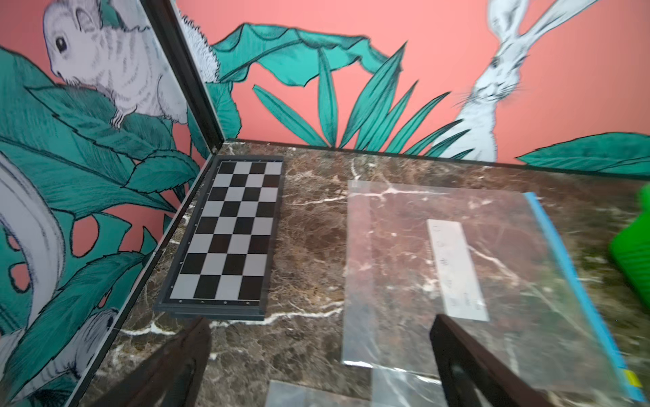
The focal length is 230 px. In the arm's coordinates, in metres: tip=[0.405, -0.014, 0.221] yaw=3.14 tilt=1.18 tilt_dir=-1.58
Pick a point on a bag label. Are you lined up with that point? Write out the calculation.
Bag label: at (457, 268)
Where the gripper would land if lowered straight down: (317, 376)
Offset right in the image ≈ 0.203 m
Offset up in the image ≈ 0.118 m
Image right, in the arm's axes = (cos(yaw), sin(yaw)) = (cos(3.14), sin(3.14)) = (-1.000, 0.002)
Image up, in the arm's axes = (-sin(yaw), cos(yaw)) = (-0.002, -1.000)
Move = offset right × image right + offset up × image up = 0.203 × (-1.000, 0.002) + 0.118 × (-0.002, -1.000) = (-0.203, -0.118) m
Goal = tip + move = (0.405, -0.014) + (-0.203, -0.118) = (0.202, -0.132) m
Distance to move = √((-0.203)² + (-0.118)²) = 0.235 m
Lined up (within 0.02 m)? 0.235 ≥ 0.02, so no
